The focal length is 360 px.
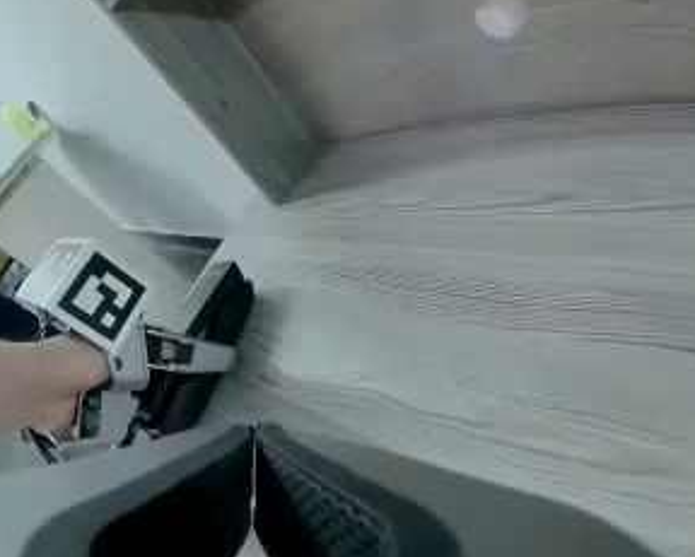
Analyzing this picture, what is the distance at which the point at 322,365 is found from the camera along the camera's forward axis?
1.030 ft

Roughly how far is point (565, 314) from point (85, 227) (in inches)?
44.49

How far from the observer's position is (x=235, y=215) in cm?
106.6

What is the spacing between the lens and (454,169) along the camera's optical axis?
38.3 centimetres

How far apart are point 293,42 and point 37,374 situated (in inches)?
18.01

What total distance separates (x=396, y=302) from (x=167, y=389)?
0.22 meters

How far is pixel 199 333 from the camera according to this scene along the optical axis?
335 mm

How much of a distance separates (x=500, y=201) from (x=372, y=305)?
151mm

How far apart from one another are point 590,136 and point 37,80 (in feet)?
4.51

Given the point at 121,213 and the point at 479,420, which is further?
the point at 121,213

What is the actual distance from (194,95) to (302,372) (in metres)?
0.34

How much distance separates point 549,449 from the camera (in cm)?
20.4

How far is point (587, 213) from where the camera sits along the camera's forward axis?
0.28 metres

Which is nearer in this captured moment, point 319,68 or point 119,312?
point 119,312

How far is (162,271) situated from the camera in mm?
1116

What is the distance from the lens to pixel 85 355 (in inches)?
8.79

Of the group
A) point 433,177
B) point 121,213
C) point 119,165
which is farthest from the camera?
point 121,213

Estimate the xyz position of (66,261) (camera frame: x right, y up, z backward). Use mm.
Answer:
(-204, 10, -216)

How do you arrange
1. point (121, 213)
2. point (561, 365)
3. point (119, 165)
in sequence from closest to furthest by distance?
point (561, 365) < point (119, 165) < point (121, 213)

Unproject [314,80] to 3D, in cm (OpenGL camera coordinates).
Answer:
(-3.6, 26.6, -45.0)

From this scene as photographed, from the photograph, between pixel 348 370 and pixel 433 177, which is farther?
pixel 433 177

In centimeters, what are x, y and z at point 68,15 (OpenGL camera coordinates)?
(-57.2, 57.2, -51.8)

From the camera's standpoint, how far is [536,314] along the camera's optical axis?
258 millimetres
